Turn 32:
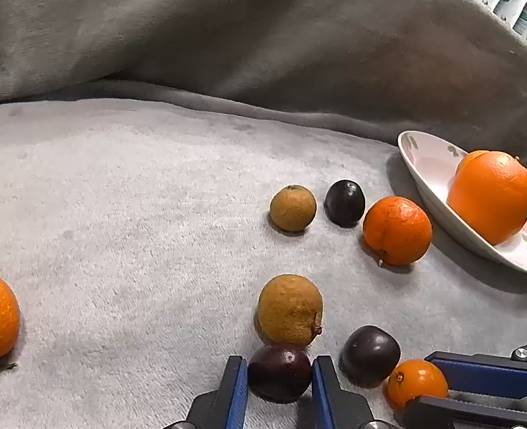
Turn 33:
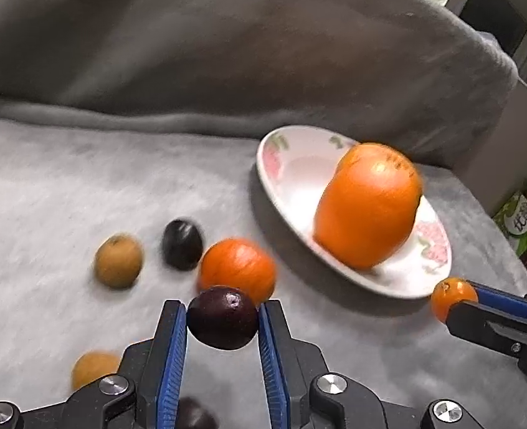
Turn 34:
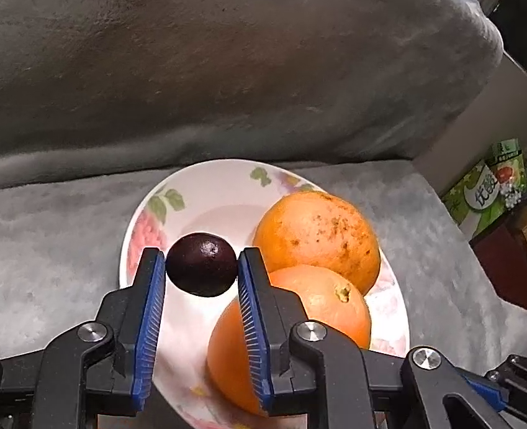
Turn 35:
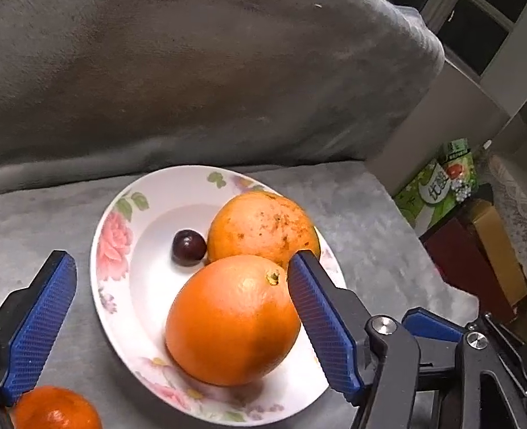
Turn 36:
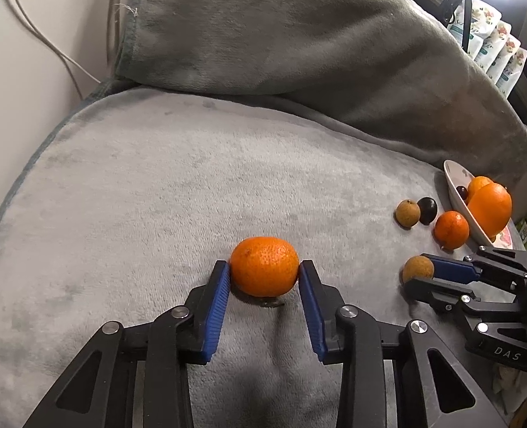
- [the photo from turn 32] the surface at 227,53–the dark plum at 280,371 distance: 0.25 m.
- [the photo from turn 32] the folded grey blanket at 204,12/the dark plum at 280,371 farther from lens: The folded grey blanket.
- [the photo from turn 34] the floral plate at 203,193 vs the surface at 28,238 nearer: The surface at 28,238.
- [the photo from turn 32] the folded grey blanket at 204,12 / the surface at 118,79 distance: 0.09 m.
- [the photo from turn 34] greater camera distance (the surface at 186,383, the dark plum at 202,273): The surface at 186,383.
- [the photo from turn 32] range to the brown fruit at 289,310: 0.12 m.
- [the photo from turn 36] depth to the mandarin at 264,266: 0.11 m.
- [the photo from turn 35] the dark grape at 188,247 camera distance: 0.22 m.
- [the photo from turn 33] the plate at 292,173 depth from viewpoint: 0.30 m.
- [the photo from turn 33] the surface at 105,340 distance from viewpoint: 0.16 m.
